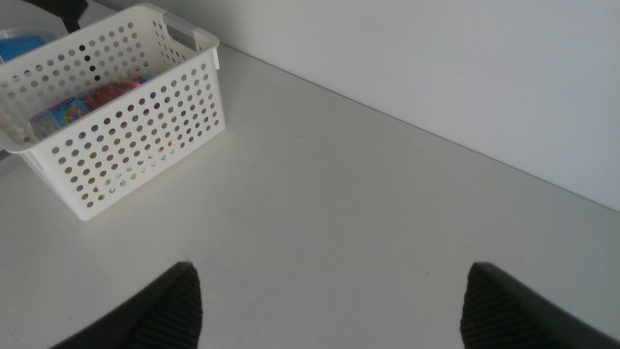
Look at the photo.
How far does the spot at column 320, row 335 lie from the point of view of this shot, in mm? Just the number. 456
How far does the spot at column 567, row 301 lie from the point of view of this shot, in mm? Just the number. 464
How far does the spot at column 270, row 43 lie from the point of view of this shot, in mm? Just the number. 755
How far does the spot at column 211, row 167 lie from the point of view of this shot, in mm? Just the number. 628
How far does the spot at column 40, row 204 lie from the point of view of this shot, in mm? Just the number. 599
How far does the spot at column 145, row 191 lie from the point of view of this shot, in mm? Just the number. 604
